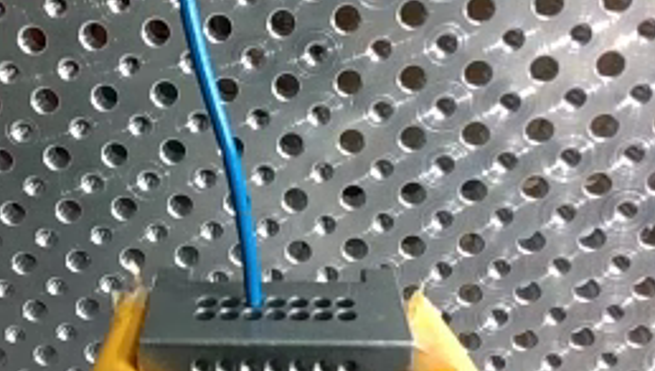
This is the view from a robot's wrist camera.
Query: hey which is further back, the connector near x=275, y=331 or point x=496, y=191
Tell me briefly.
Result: For the connector near x=275, y=331 versus point x=496, y=191, the deeper object is point x=496, y=191.
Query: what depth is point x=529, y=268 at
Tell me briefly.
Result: Point x=529, y=268 appears at a camera distance of 27.4 cm.
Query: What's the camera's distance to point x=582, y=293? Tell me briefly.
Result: Along the camera's viewing axis, point x=582, y=293 is 28.2 cm out.
